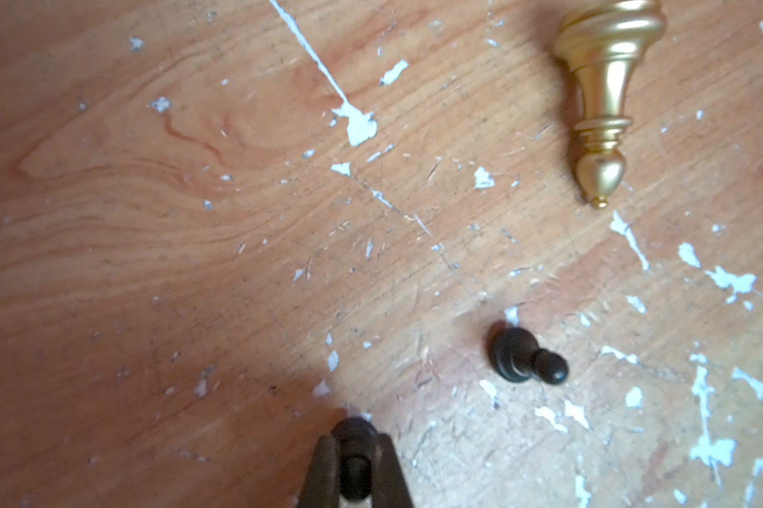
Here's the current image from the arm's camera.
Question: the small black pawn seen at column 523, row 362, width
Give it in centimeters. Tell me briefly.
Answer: That'd be about 1.3 cm.

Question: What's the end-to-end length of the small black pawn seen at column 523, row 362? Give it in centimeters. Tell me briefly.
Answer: It comes to about 2.1 cm.

